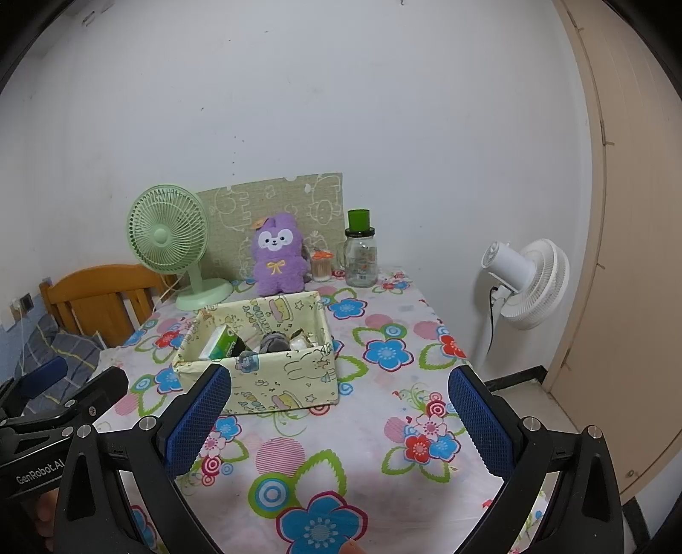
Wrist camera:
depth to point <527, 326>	61 centimetres
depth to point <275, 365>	28 centimetres
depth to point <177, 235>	49 centimetres
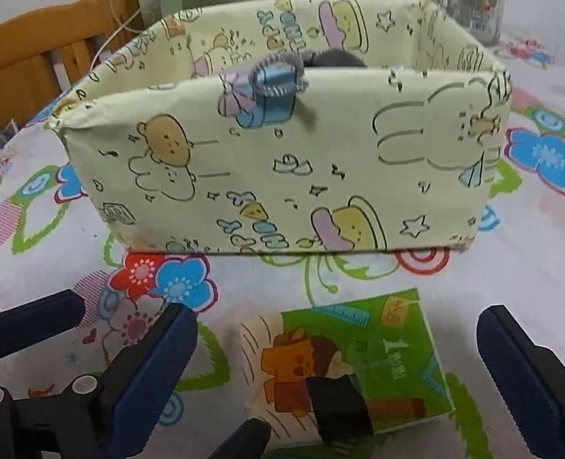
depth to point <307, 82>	12 centimetres
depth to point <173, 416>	14 centimetres
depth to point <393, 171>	14 centimetres
